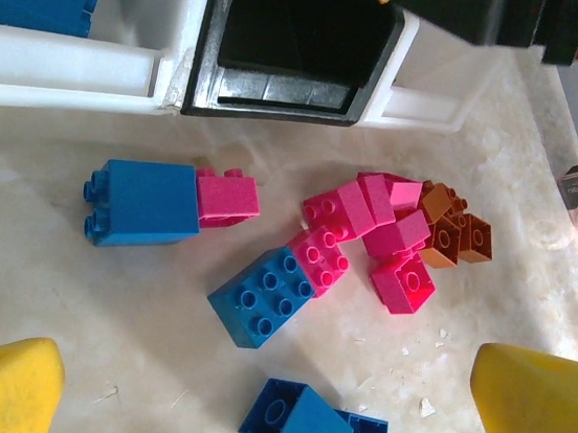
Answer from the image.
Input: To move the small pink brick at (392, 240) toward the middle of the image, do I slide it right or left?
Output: left
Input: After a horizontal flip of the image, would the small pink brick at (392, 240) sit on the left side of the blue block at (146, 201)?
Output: yes
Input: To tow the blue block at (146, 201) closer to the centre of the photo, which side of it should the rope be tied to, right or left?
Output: right
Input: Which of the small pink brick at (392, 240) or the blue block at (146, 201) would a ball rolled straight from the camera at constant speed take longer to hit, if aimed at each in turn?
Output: the small pink brick
